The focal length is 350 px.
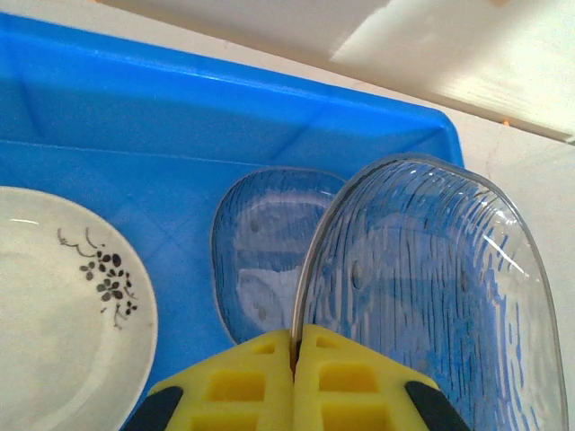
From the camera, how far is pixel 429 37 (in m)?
0.320

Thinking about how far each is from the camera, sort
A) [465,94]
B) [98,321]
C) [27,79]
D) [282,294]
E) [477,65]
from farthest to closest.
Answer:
1. [465,94]
2. [477,65]
3. [282,294]
4. [98,321]
5. [27,79]

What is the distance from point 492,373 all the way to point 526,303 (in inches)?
1.41

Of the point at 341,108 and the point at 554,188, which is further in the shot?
the point at 554,188

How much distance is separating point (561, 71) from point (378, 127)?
0.967ft

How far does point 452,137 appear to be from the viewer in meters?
0.241

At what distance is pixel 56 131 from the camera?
0.197 m

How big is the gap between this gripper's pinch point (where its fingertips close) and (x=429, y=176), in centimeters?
9.3

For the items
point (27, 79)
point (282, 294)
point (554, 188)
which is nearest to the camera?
point (27, 79)

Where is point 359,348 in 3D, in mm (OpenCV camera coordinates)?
(16, 29, 78)

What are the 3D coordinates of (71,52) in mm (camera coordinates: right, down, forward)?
(-90, -68, 146)

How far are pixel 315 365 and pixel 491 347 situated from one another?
0.400ft

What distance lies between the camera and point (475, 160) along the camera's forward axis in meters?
0.415

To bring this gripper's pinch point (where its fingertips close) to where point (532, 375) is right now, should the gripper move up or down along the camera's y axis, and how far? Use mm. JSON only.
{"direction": "down", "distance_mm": 36}

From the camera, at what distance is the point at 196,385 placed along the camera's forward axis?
6.4 centimetres

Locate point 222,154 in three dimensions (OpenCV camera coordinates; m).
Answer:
(-0.046, -0.043, 0.250)

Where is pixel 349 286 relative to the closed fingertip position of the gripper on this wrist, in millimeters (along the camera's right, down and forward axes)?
(22, -8, 40)

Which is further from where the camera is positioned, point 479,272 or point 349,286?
point 479,272

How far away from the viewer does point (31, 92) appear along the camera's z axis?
0.543 feet

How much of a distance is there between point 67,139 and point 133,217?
5.8 centimetres

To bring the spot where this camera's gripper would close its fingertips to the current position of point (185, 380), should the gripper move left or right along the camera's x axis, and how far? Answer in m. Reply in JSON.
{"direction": "left", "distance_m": 0.021}

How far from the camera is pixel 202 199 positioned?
0.247 meters

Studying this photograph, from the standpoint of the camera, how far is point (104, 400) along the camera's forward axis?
0.181 metres

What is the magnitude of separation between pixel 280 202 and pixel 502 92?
1.095ft

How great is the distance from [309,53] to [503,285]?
0.861 feet

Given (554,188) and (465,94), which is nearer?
(465,94)

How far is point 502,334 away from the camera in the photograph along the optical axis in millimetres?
156
